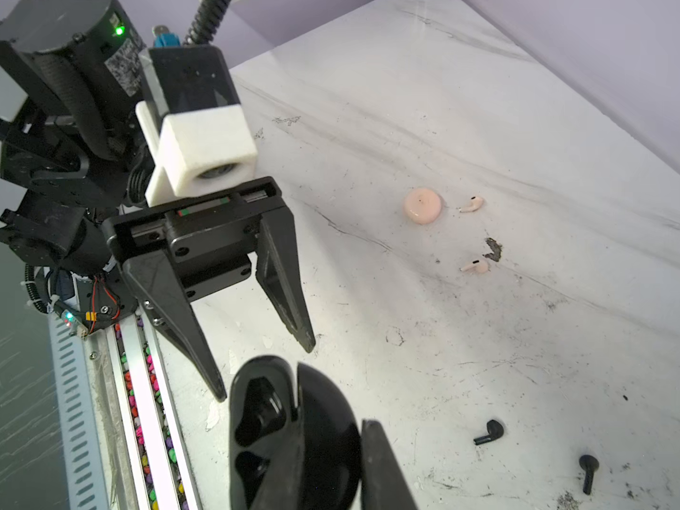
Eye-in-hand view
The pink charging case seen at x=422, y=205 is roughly 4.8 centimetres across.
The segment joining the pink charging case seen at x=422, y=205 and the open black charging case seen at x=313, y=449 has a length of 38.4 centimetres.
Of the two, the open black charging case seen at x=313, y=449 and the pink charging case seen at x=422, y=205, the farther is the pink charging case.
